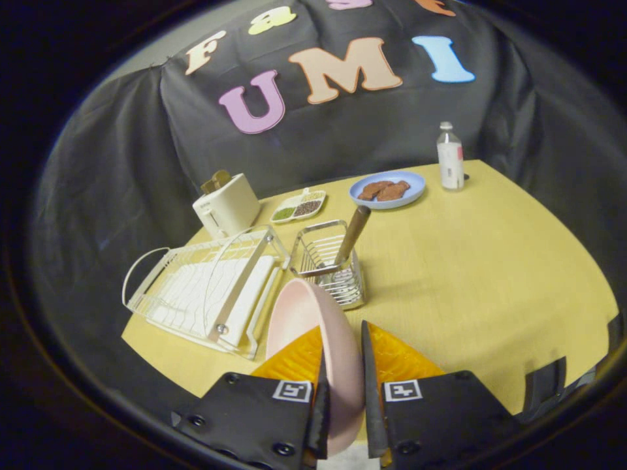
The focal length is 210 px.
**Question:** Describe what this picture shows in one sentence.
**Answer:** A gripper holds a pink dish above a yellow table set with a white toaster, a wire rack, a metal basket, a plate of brown food and a bottle, with colourful letters on a dark cloth behind.

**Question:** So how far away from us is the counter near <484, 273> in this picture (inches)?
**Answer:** 8.8

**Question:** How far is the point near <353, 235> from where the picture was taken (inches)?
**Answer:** 7.9

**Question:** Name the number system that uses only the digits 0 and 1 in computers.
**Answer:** Binary

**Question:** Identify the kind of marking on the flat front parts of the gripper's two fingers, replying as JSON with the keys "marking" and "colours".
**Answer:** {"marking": "square tag-like symbols", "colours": ["black", "white"]}

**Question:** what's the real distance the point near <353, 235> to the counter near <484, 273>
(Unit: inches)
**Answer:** 8.1

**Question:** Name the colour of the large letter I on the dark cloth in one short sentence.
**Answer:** The large letter I is light blue.

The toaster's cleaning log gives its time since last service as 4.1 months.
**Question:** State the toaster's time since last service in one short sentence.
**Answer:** The toaster was last serviced 4.1 months ago.

